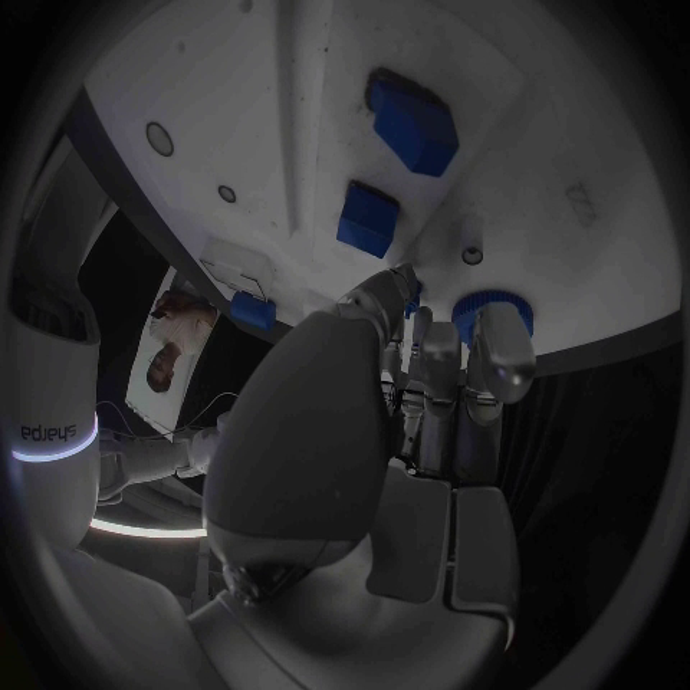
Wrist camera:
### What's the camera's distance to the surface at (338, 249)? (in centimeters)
11.0 centimetres.

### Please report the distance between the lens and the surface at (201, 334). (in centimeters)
114.4 centimetres.

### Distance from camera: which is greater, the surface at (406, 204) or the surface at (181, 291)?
The surface at (181, 291).

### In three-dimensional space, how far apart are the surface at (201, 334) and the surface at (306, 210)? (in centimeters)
144.3 centimetres.

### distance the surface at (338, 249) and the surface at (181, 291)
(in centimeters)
144.4 centimetres.

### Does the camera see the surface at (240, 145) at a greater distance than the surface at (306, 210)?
Nope.

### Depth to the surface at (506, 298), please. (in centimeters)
9.5 centimetres.

